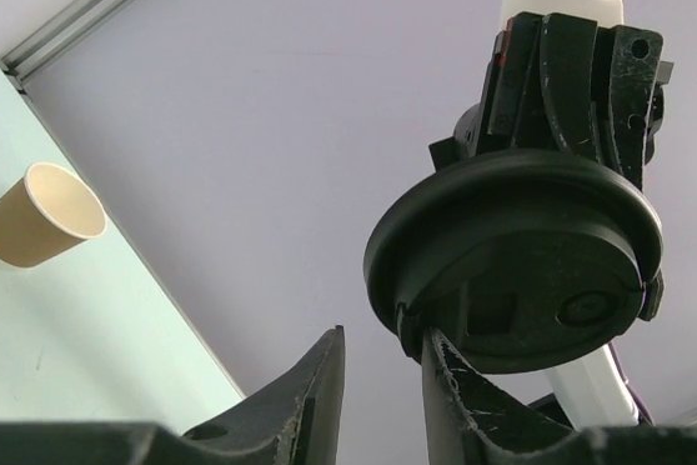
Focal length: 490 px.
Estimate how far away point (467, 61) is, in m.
0.70
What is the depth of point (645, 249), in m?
0.14
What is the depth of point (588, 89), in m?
0.20
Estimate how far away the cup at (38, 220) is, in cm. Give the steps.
Physical size ≈ 7.8 cm
Edge pixels: (20, 179), (55, 255)
Apparent size = sqrt((55 - 20)^2 + (255 - 179)^2) = 84 px
Distance from the camera = focal length * physical size / apparent size = 490 * 7.8 / 84 = 45.5 cm
